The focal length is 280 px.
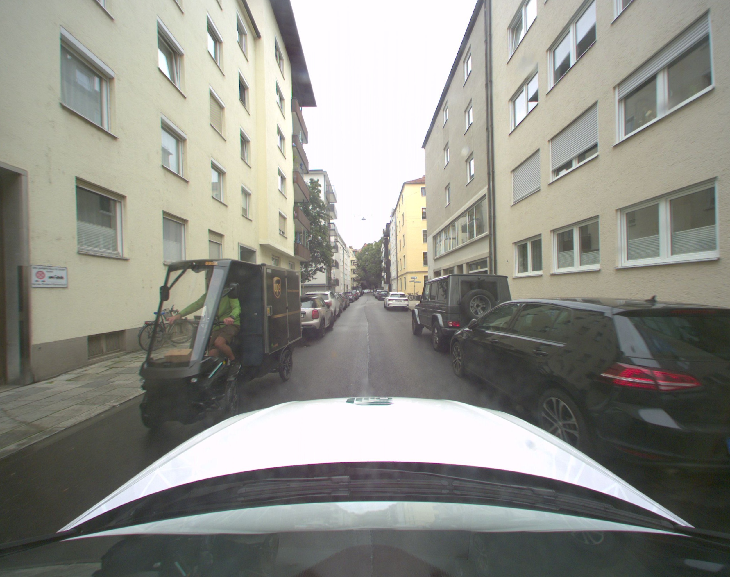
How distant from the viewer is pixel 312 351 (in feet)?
23.9

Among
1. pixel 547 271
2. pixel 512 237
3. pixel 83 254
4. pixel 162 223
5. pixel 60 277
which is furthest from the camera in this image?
pixel 512 237

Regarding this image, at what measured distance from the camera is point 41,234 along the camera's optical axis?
16.7 feet

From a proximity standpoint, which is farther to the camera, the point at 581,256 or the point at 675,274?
the point at 581,256

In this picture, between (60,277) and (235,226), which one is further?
(235,226)

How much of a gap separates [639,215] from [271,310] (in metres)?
8.29

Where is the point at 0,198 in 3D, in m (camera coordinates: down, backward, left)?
(-1.50, -4.82, 6.21)

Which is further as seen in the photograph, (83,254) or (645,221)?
(645,221)

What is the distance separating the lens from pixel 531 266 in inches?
393

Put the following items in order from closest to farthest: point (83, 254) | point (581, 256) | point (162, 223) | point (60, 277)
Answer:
point (60, 277), point (83, 254), point (581, 256), point (162, 223)

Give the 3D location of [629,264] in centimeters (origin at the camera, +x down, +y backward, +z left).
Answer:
(-52, -622, -585)

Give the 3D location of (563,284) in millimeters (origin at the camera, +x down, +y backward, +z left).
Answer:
(-110, -8185, -5773)

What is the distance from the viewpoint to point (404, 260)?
44402mm

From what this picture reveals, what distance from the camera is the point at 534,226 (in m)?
9.54

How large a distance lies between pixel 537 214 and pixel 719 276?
5289mm

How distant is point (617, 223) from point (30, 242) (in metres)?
11.7

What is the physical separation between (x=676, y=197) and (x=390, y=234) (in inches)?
2423

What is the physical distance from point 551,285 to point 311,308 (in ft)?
25.1

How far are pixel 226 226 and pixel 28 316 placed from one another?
776cm

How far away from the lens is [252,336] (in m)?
4.32

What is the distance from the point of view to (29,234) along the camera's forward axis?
491 cm

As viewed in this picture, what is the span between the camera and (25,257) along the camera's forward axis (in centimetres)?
490

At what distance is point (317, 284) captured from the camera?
41.6 m
